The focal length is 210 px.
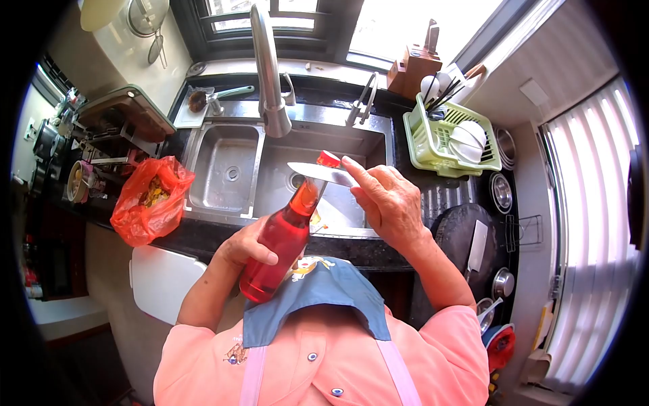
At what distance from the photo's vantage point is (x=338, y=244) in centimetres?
61.9

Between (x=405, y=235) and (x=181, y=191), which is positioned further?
(x=181, y=191)

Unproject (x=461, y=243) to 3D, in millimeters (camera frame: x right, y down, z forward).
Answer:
(486, 168, 632)

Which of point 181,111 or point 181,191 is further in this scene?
point 181,111

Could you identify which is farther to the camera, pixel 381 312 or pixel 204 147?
pixel 204 147

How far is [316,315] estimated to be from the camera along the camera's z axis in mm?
250

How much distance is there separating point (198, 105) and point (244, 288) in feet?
2.167

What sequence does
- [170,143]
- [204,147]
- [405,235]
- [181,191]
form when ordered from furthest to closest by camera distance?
[204,147] → [170,143] → [181,191] → [405,235]

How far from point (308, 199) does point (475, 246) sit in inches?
27.87

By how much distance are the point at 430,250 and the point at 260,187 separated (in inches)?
31.49

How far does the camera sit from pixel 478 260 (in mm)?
623

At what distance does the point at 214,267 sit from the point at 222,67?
74.2 cm

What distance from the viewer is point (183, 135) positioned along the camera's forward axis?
24.50 inches

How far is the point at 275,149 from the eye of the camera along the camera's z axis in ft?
2.889

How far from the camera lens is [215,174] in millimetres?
746

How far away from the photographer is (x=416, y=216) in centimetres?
27.7

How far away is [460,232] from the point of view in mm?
636

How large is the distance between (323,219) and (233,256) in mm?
572

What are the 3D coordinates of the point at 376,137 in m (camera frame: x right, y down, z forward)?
(0.185, -0.229, 0.755)

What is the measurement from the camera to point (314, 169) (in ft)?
0.831

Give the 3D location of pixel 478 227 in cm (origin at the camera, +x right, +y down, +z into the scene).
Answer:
(59.0, 11.8, 65.5)

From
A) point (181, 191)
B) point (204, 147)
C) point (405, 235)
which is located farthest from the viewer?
point (204, 147)

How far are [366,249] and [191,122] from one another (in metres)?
0.768
